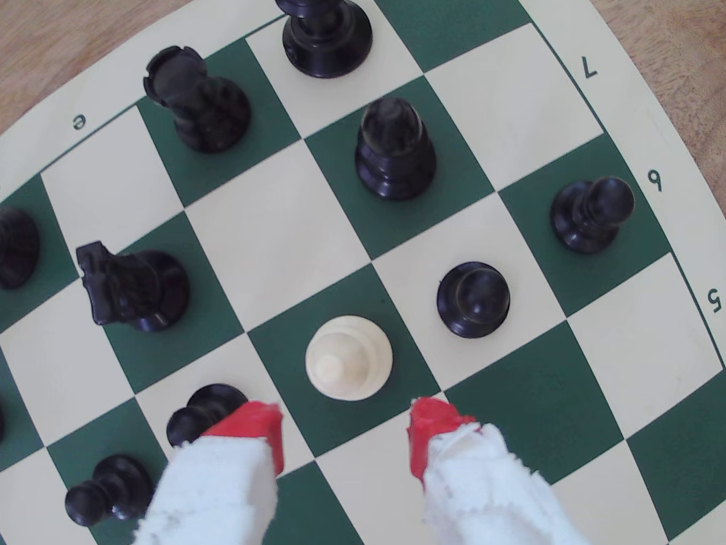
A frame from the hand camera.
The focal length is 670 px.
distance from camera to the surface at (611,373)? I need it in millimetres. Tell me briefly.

Estimated at 162 mm.

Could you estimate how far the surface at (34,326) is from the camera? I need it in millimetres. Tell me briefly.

Maybe 173 mm.

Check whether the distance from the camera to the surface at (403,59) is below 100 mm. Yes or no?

no

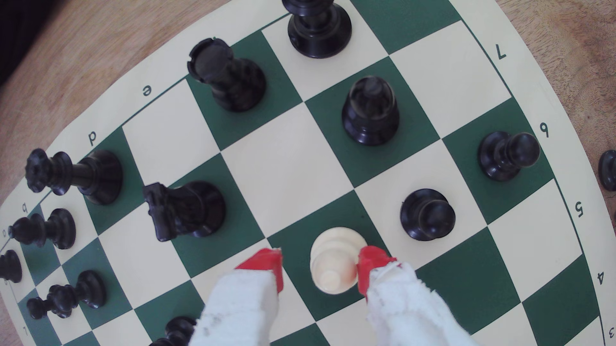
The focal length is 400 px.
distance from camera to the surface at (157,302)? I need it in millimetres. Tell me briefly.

Estimated at 147 mm.

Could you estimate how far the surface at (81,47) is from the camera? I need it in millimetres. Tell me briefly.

Maybe 157 mm.

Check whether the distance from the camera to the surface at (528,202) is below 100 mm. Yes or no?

no

